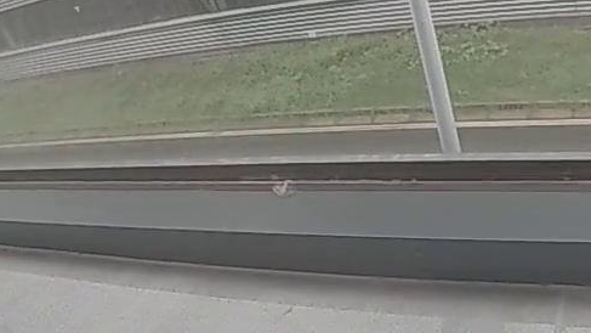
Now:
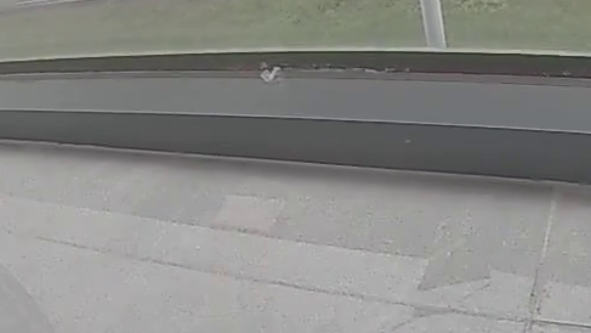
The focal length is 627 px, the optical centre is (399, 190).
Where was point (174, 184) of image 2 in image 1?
[196, 296]
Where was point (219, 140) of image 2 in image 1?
[237, 252]
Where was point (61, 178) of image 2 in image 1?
[86, 289]
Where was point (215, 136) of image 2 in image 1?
[233, 249]
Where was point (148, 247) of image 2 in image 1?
out of view
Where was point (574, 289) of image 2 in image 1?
out of view
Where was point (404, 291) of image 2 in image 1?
out of view
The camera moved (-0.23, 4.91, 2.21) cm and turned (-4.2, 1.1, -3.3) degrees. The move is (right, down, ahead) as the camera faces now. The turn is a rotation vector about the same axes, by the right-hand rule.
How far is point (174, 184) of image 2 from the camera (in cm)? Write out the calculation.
Match in image 1: (196, 296)
Lens distortion: too large to triangulate
Estimated depth: about 51.4 cm
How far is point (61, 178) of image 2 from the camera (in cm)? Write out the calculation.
Match in image 1: (86, 289)
Lens distortion: too large to triangulate
Estimated depth: about 55.1 cm
